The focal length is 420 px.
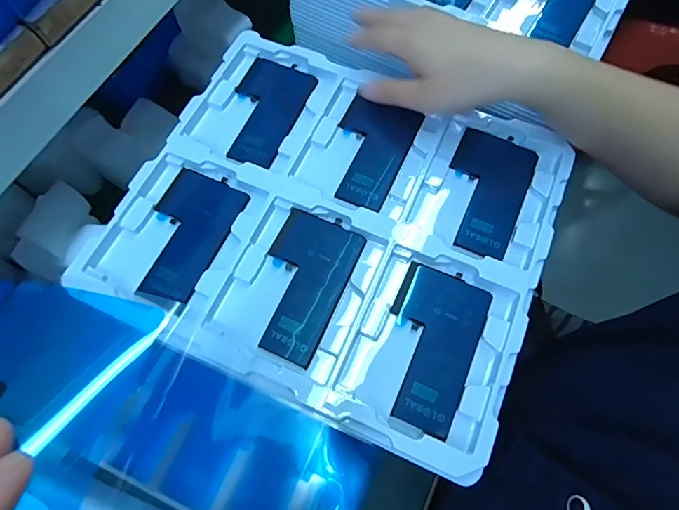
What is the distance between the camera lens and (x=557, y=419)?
258mm

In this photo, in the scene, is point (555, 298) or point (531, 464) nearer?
point (531, 464)

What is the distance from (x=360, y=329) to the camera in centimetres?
30.1

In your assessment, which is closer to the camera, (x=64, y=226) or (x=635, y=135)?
(x=635, y=135)

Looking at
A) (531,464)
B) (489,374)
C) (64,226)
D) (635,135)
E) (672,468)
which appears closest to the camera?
(672,468)

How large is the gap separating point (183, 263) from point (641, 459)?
30.4cm

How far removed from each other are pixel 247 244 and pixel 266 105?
139mm

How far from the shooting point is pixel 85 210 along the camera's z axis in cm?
39.2

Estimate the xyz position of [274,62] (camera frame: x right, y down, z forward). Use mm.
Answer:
(-61, -181, 395)

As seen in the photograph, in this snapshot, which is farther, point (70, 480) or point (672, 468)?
point (70, 480)

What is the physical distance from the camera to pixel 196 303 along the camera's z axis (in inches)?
12.10

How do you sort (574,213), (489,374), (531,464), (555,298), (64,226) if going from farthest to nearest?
1. (555,298)
2. (574,213)
3. (64,226)
4. (489,374)
5. (531,464)

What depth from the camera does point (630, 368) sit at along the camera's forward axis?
0.794 feet

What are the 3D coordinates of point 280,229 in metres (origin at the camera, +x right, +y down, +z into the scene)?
(-0.047, -0.020, 0.334)

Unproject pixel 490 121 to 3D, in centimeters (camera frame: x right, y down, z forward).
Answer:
(13.0, -11.5, 36.2)

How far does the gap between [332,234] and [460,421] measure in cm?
16.2

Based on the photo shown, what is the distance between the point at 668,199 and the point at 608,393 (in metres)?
0.195

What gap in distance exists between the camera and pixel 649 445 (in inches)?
7.94

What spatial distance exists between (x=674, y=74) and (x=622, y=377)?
1154 millimetres

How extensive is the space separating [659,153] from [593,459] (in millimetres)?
240

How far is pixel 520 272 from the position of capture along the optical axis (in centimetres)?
31.1

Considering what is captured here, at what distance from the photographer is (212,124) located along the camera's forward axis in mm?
369

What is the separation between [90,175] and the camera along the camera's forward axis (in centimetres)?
45.7
